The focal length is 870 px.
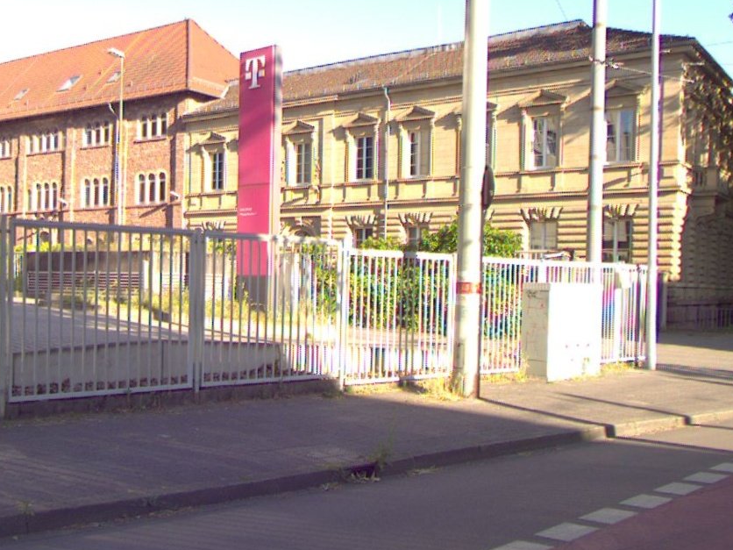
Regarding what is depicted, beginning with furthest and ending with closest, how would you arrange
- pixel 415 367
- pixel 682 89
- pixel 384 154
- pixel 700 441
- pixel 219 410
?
pixel 384 154 > pixel 682 89 > pixel 415 367 > pixel 700 441 > pixel 219 410

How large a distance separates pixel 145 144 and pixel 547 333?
37.7 metres

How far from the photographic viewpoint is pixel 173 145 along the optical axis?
47527 millimetres

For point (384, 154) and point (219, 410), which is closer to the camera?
point (219, 410)

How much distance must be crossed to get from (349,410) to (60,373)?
10.9 ft

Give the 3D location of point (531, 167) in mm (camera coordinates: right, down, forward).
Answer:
(6421, -4209, 37890)

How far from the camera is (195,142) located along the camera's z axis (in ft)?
153

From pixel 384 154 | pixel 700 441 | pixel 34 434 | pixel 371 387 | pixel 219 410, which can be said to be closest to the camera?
pixel 34 434

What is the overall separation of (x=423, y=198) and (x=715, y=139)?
37.7ft

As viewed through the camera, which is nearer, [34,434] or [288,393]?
[34,434]

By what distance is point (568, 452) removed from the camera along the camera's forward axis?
939 cm

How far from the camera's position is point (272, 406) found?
9.98m

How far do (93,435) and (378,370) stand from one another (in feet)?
19.5

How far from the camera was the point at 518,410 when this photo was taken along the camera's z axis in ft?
36.7

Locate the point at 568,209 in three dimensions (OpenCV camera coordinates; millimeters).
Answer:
(7686, -2469, 37151)

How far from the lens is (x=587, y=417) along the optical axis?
37.1ft

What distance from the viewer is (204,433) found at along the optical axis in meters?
8.24

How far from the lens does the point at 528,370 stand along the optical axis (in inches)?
588

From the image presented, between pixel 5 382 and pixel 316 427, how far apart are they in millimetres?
3199

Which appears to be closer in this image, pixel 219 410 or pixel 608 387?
pixel 219 410

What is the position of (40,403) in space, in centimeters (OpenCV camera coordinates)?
(-327, 125, 835)

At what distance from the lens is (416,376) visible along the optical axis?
13.0 m

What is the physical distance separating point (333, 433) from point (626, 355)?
10396 mm
